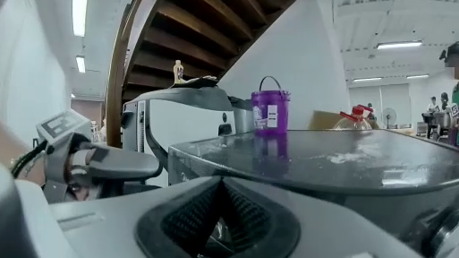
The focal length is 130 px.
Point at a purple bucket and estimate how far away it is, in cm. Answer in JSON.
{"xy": [269, 104], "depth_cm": 49.5}
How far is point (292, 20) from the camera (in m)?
1.363
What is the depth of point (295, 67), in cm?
139.2
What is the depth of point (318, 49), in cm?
123.9
